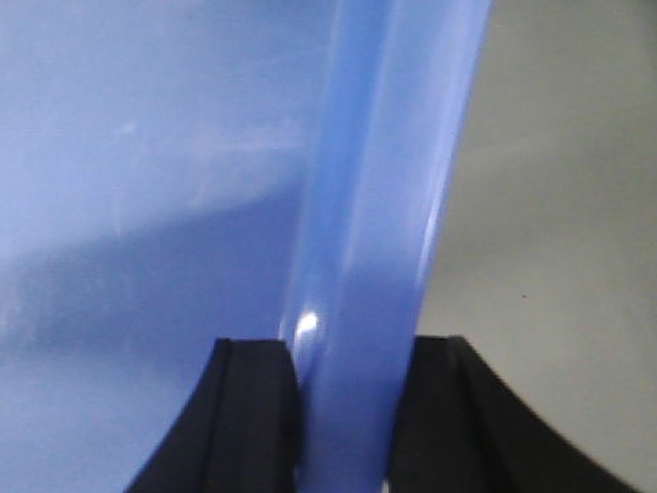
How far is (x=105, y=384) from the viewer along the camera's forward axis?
0.591 ft

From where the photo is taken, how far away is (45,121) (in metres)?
0.170

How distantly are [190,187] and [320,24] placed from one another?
0.056 m

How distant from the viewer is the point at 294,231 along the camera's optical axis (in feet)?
0.616

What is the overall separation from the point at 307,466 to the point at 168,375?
90mm

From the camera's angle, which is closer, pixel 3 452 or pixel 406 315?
pixel 406 315

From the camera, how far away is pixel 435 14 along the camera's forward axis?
98 millimetres

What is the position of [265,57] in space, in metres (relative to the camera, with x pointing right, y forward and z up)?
(-0.017, 0.176, 0.051)

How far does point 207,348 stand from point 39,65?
0.283ft

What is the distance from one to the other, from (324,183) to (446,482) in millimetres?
105

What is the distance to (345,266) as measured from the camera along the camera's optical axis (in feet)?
0.352

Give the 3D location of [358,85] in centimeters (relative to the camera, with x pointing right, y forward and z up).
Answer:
(0.6, 14.2, 3.5)

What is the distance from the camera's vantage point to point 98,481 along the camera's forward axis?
18.5 centimetres

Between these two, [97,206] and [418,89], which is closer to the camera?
[418,89]

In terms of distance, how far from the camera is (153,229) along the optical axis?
178 mm

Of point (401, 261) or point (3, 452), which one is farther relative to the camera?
point (3, 452)

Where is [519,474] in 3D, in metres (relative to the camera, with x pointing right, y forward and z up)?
(0.021, 0.074, -0.025)

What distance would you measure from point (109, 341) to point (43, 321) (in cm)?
1.7

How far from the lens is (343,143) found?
0.158m

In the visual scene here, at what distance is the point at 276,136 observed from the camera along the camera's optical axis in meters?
0.181

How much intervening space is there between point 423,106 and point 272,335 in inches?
4.11
